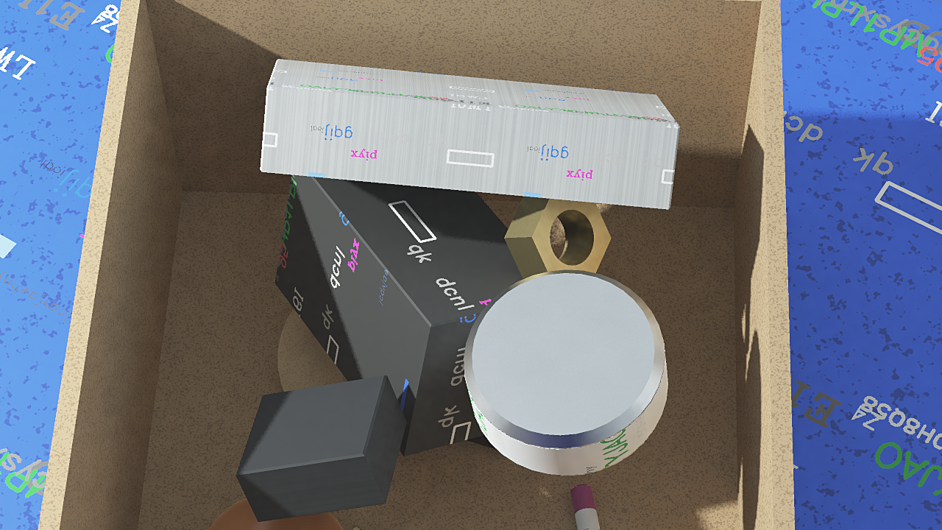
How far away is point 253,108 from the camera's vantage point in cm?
121.1

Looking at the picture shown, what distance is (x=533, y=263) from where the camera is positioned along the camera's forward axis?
1.082 m

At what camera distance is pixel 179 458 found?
3.901ft

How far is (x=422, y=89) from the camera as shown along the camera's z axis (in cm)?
108.9

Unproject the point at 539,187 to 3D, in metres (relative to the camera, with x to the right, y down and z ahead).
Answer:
(0.030, -0.033, 1.065)

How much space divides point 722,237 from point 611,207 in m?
0.058

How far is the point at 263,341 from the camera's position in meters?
1.224

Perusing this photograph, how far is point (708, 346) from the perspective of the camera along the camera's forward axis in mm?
1220

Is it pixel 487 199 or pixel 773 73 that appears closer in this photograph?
pixel 773 73

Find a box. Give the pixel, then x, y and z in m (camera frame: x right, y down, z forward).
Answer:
[396,289], at (-0.033, 0.011, 1.080)

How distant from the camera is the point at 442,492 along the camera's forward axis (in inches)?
46.36

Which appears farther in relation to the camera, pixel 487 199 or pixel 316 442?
pixel 487 199

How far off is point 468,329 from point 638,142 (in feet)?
0.359

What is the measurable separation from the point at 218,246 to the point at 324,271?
133mm

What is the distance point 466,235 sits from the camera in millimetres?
1115

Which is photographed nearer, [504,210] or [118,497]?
[118,497]

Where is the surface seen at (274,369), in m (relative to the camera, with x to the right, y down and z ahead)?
(-0.096, 0.051, 1.216)

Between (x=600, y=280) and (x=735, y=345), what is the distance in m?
0.185
